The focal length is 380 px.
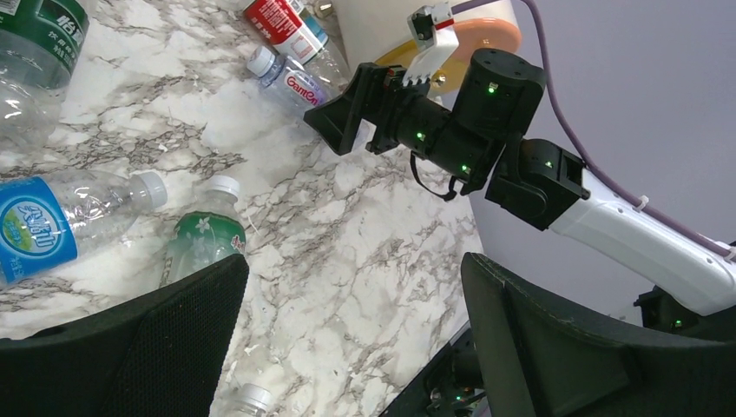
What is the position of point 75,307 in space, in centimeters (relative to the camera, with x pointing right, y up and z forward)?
(-23.3, -7.4, 29.2)

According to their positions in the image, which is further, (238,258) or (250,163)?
(250,163)

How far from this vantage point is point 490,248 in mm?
904

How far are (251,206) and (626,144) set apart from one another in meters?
0.692

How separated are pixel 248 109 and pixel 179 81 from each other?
0.270 feet

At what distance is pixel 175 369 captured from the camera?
95 millimetres

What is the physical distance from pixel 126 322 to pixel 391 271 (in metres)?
0.536

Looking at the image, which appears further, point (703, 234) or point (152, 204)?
point (703, 234)

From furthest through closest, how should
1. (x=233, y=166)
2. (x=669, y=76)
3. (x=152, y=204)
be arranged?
(x=669, y=76) → (x=233, y=166) → (x=152, y=204)

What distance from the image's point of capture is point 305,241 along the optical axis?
48.2cm

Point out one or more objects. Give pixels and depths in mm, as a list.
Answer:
- green-labelled bottle (201, 248): 318 mm
- blue label (35, 228): 238 mm

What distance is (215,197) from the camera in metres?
0.359

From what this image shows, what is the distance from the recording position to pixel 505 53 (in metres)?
0.338

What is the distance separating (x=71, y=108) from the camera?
316 mm

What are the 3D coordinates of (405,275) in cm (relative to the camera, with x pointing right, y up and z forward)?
(5.7, -10.4, 62.9)

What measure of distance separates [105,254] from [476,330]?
319 millimetres

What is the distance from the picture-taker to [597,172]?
1.222 feet

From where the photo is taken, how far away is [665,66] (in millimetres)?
652
